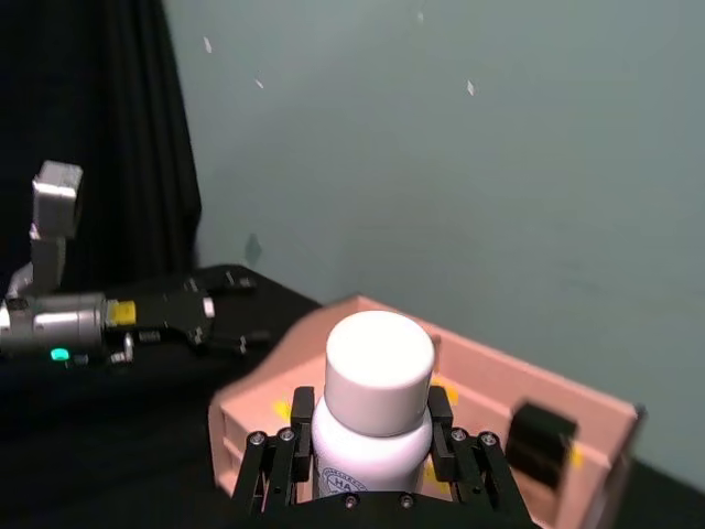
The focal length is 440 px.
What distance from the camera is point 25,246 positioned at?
885mm

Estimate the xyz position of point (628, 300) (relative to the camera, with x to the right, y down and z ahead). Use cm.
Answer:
(28.2, 3.6, 43.6)

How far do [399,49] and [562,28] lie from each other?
0.682ft

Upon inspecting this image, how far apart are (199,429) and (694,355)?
49.7 centimetres

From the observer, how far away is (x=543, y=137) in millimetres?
460

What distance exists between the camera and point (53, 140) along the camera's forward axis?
873 mm

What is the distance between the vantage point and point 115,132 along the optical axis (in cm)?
94.5

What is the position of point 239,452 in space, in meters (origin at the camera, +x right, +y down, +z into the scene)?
(-0.094, 0.160, 0.368)

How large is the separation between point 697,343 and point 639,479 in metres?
0.143

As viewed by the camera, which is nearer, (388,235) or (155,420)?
(155,420)

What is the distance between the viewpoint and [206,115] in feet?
3.105

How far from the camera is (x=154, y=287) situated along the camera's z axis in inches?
32.58

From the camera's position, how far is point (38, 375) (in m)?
0.541

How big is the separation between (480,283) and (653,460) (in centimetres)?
25.6

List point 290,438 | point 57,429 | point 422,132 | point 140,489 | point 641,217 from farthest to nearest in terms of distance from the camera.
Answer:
point 422,132 → point 57,429 → point 641,217 → point 140,489 → point 290,438

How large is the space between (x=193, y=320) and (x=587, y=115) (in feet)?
1.429

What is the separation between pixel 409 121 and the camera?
1.895ft

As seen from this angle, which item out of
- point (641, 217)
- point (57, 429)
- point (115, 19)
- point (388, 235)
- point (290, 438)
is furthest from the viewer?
point (115, 19)

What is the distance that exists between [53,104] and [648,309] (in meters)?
1.054

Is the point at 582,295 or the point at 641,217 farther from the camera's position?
the point at 582,295

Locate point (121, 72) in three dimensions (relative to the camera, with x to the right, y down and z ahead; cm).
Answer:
(-48.2, -40.7, 90.8)

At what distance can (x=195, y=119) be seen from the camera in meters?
0.986

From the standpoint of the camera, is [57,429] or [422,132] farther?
[422,132]
